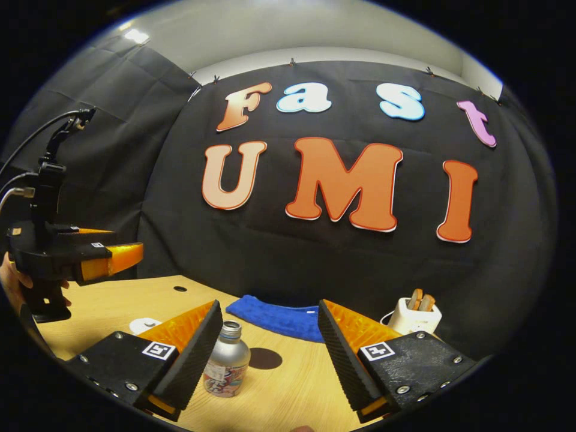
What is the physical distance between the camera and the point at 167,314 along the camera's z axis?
0.40 m

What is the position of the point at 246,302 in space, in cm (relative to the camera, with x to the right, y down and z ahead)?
(-14.2, 35.3, 62.0)

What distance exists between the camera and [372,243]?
0.54 metres

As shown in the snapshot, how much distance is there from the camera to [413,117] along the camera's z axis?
52.7cm

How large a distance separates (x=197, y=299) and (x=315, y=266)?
429 millimetres

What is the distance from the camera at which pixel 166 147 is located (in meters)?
0.90

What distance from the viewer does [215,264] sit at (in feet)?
2.34

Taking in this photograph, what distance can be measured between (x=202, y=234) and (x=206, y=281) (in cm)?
22.6

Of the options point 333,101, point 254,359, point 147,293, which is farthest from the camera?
point 333,101

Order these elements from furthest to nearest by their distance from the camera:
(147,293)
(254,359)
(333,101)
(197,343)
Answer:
(333,101) → (147,293) → (254,359) → (197,343)

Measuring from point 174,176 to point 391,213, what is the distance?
3.088 ft

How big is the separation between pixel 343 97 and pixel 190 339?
0.91 m

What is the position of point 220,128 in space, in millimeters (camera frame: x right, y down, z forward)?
(-320, -494, 819)

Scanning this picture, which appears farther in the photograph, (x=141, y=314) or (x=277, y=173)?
(x=277, y=173)

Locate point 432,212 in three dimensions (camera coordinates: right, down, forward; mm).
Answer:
(449, -16, 472)

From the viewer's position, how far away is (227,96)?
2.931ft

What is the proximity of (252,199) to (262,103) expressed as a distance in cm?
55.6

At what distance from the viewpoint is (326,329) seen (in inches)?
4.39

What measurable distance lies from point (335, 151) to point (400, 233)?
0.36m

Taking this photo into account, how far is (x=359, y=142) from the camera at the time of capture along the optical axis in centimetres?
58.4

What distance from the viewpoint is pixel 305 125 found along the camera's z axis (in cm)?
66.8

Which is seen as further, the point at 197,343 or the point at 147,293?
the point at 147,293

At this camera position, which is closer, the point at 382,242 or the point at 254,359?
the point at 254,359
